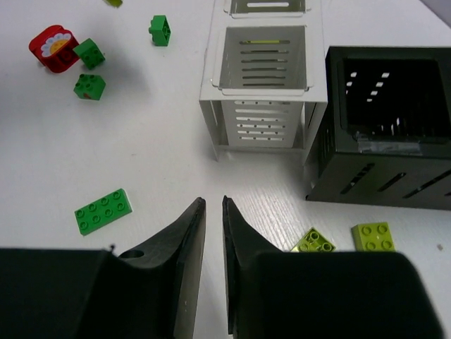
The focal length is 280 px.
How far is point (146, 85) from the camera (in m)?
0.414
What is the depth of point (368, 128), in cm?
32.8
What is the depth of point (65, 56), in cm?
42.9
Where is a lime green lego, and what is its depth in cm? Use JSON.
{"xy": [371, 236], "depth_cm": 28.6}
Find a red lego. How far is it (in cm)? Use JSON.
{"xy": [52, 46], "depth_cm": 42.1}
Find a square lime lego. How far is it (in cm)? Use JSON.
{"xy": [312, 241], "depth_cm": 29.2}
